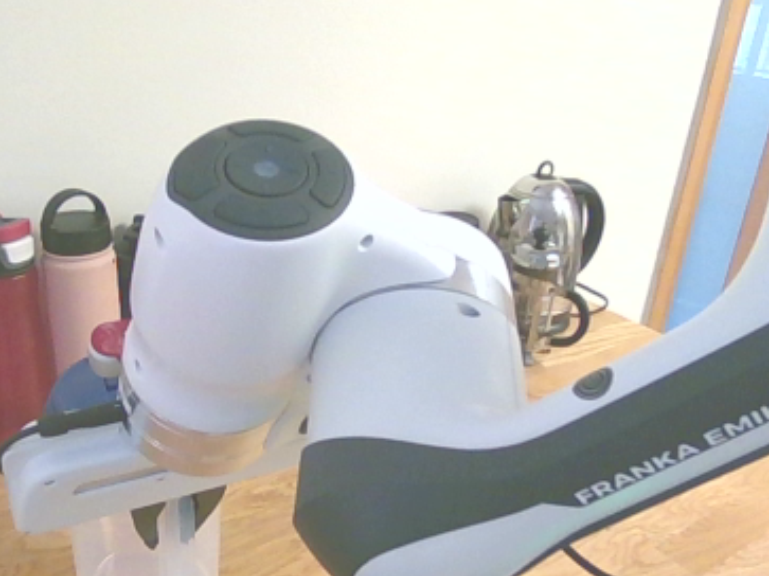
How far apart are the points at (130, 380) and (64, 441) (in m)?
0.058
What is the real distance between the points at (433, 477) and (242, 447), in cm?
13.5
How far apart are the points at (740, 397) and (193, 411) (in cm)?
22.3
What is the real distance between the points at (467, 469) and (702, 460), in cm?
8.2
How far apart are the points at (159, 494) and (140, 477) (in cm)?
2.6
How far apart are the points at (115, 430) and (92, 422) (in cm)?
1.8
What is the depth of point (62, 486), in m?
0.423
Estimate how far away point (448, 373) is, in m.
0.322
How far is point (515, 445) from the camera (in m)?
0.293
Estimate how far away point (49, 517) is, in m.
0.448
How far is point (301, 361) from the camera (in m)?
0.362
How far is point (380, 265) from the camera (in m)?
0.336
